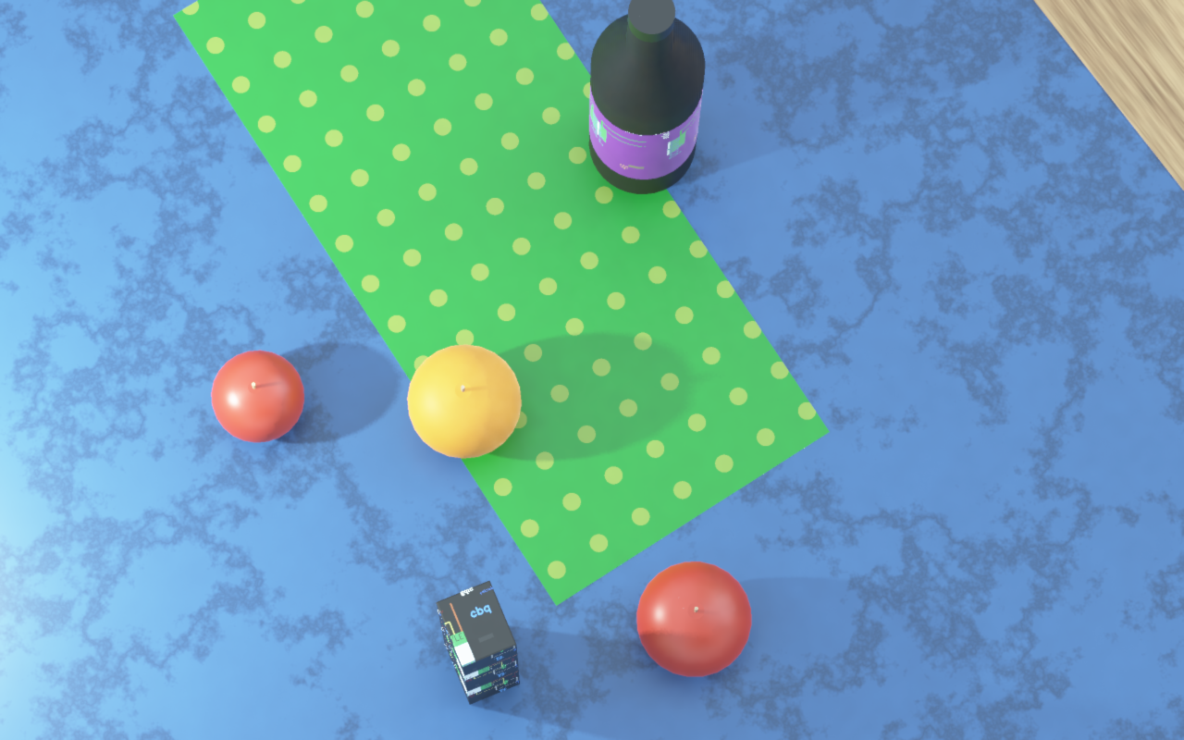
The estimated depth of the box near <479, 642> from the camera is 8 ft.
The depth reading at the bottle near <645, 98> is 8 ft.
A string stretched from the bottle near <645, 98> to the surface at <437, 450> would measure 1 ft.
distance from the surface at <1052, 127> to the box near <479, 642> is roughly 2 ft
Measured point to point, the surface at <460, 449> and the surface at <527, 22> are 1 ft apart.
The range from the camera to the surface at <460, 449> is 9 ft.
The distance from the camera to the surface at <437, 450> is 9 ft.
